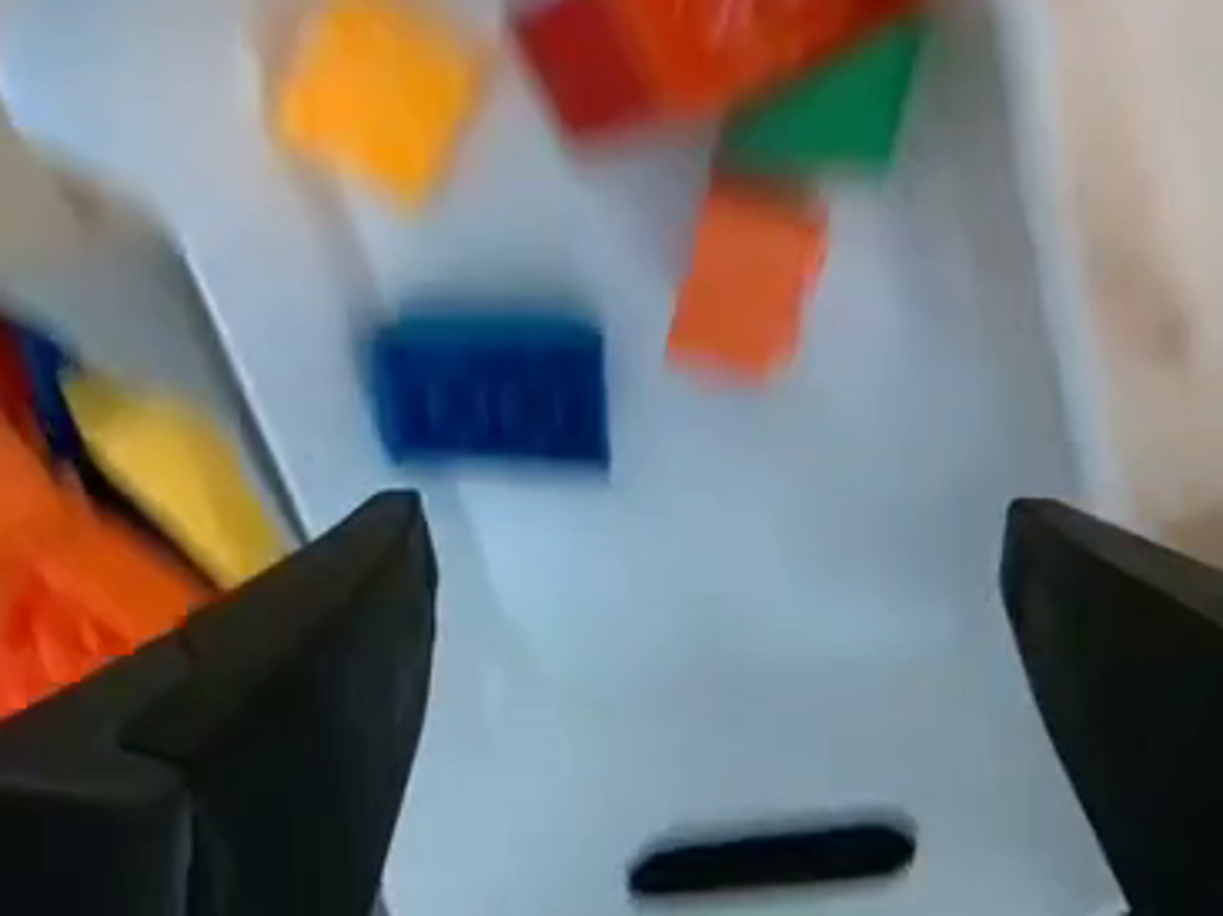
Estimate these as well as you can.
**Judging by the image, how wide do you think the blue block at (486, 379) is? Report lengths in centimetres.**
approx. 2.9cm

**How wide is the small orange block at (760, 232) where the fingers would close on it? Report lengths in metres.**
approx. 0.022m

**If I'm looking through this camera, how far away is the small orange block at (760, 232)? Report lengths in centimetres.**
approx. 19.6cm

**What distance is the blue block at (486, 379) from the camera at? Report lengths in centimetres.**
approx. 22.4cm

